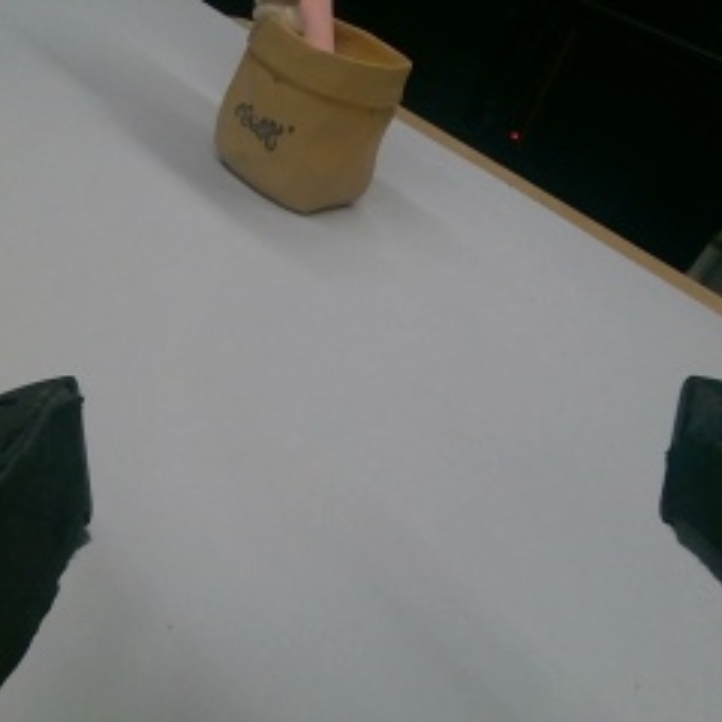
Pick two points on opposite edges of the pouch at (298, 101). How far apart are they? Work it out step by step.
Actual size: about 7.9 cm
Opposite edges: (233, 78), (386, 132)
Size in pixels = sqrt((386 - 233)^2 + (132 - 78)^2) = 162 px
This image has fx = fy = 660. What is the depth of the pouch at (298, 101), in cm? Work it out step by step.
Distance from the camera = focal length * actual size / size in pixels = 660 * 7.9 / 162 = 32.2 cm
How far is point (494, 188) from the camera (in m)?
0.452
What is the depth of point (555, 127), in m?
1.834
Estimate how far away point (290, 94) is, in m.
0.297
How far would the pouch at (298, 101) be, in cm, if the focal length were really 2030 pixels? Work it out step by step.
Distance from the camera = focal length * actual size / size in pixels = 2030 * 7.9 / 162 = 99.0 cm
